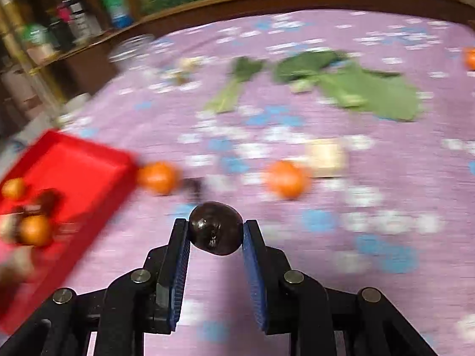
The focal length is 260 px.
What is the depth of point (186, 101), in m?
0.37
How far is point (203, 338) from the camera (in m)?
0.14
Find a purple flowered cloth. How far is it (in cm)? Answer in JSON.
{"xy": [407, 205], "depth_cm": 16.3}
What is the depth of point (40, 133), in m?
2.51
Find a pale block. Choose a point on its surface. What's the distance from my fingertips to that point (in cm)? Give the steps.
Where the fingertips would meet: at (214, 230), depth ≈ 12.9 cm
Pale block: at (327, 157), depth ≈ 19.3 cm
Ahead = object depth − fingertip depth = 19.3 − 12.9 = 6.4 cm
Right of the fingertips ≈ 9.0 cm
Down from the fingertips ≈ -3.8 cm
Distance = √(ahead² + right² + down²) = √(6.4² + 9.0² + (-3.8)²) = 11.7 cm
